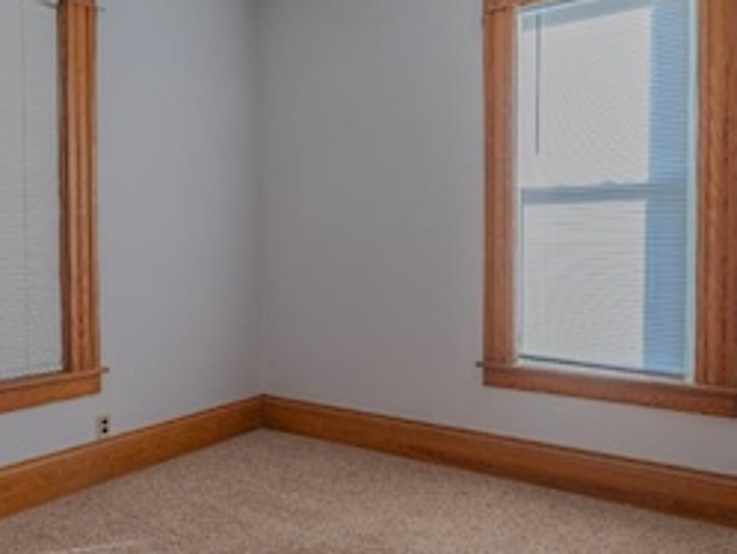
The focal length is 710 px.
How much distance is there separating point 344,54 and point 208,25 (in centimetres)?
77

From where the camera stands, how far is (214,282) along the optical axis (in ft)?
12.9

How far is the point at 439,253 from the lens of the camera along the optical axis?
11.9ft

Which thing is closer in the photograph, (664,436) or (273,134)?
(664,436)

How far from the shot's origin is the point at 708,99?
288 cm

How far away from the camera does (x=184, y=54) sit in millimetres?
3685

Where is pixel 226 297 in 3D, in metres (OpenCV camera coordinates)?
(-0.83, 0.12, 4.02)

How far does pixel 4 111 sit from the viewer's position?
2.84m

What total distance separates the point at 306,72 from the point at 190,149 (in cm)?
80

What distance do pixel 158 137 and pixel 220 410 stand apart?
4.99 ft

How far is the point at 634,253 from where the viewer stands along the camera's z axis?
3.14m

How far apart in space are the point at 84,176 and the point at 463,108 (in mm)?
1823

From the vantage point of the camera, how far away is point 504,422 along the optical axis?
135 inches

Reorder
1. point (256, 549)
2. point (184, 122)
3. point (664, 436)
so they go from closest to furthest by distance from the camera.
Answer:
point (256, 549) → point (664, 436) → point (184, 122)

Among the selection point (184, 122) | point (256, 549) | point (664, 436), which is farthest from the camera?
point (184, 122)

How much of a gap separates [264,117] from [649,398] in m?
2.55

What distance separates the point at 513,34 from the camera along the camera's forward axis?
132 inches

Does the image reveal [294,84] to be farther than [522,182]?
Yes

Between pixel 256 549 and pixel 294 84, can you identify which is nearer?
pixel 256 549

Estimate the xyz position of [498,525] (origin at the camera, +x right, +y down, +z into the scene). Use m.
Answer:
(0.49, 0.97, 2.83)

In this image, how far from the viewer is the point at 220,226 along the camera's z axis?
13.0 ft

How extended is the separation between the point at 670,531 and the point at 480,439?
927 millimetres

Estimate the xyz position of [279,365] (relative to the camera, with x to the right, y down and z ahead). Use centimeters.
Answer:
(-55, 52, 418)
